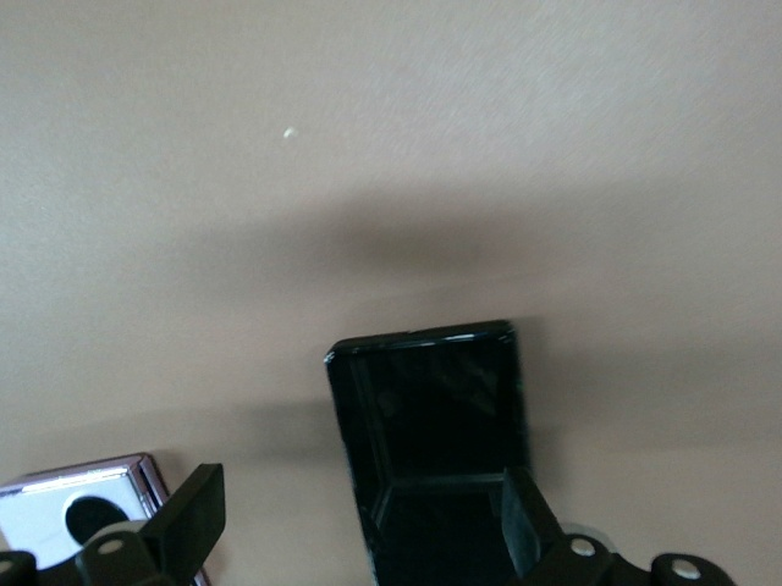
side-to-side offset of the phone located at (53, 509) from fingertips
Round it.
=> 14 cm to the left
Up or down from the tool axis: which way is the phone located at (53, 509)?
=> down
